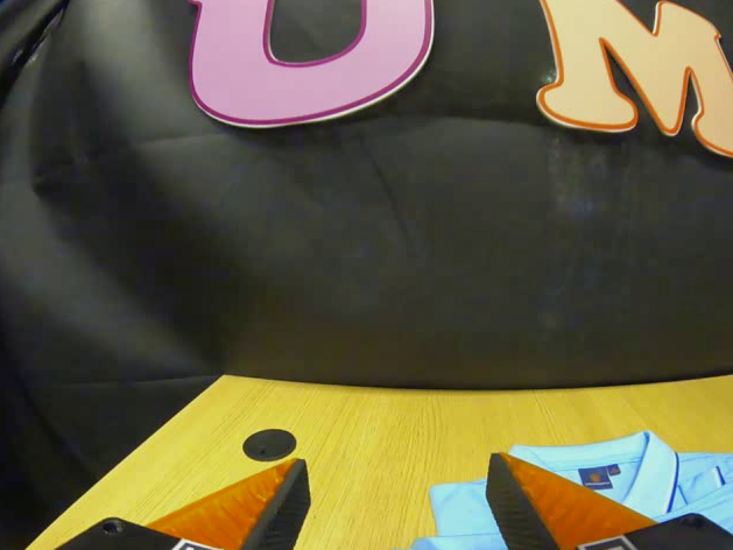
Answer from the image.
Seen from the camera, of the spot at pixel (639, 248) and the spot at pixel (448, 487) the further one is the spot at pixel (639, 248).
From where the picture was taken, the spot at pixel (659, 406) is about 11.7 inches away.
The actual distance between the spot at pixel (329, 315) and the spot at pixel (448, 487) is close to 9.5 inches.
